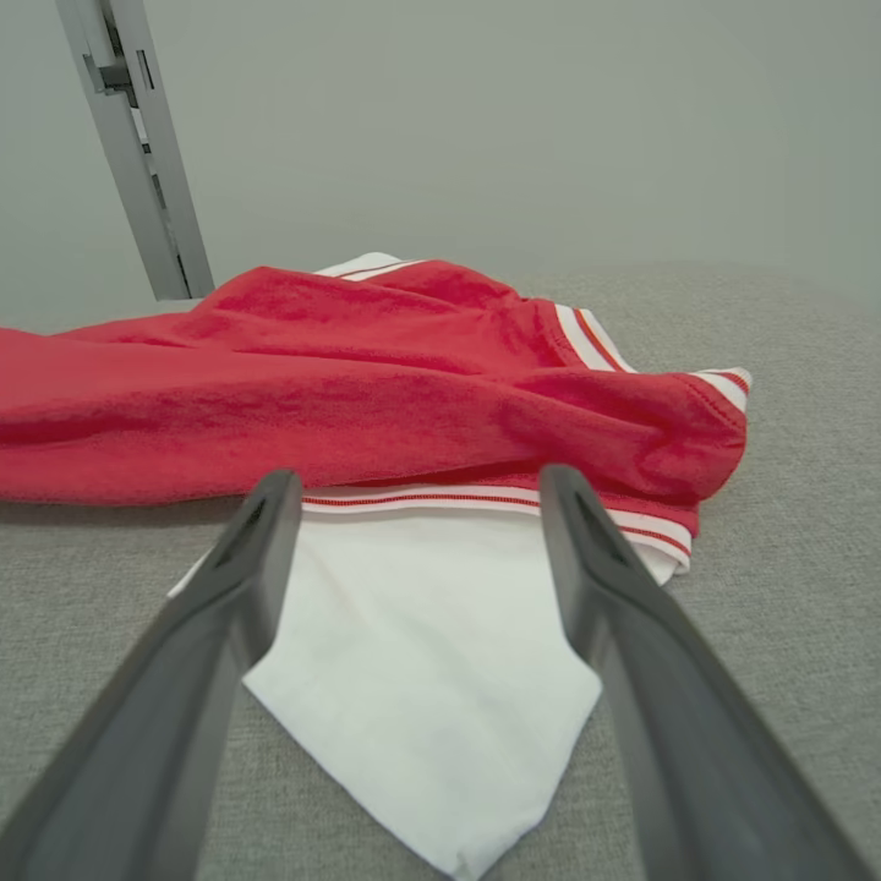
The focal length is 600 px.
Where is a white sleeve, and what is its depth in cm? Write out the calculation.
Location: (409, 661)
Opposite edges: (375, 820), (492, 485)
Size in the image = sqrt((492 - 375)^2 + (820 - 485)^2) = 355 px
True size ≈ 11.2 cm
Depth = focal length * true size / size in the image = 600 * 11.2 / 355 = 18.9 cm
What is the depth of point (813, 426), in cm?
26.9
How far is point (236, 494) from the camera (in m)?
0.22
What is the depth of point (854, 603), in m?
0.20
